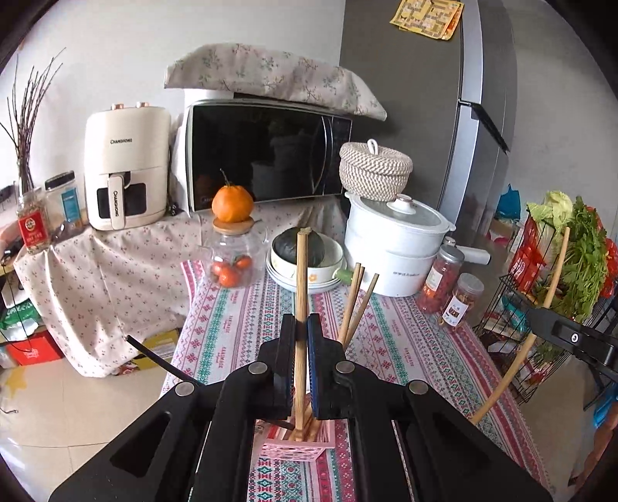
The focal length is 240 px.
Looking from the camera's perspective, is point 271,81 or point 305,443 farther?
point 271,81

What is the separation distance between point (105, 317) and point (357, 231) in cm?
68.1

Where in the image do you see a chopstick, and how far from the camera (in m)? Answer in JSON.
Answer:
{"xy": [301, 309], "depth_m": 0.130}

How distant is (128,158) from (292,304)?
1.611 feet

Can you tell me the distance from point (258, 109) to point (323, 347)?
0.54m

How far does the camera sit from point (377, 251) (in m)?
0.46

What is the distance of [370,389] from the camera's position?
6.6cm

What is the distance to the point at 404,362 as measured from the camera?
0.36 metres

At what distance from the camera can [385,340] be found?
404mm

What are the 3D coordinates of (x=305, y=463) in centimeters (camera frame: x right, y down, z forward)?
(0.5, 24.9, 21.2)

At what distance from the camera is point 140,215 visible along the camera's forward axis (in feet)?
1.55

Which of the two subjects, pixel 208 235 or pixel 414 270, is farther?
pixel 208 235

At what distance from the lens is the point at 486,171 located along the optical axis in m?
0.65

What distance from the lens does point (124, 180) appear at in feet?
1.32

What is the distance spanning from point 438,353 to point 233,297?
1.382ft

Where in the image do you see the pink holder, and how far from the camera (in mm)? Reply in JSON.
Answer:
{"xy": [297, 448], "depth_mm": 177}

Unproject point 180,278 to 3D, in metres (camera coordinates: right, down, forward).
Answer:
(-0.343, 0.052, 0.611)

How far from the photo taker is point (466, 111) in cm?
46.2
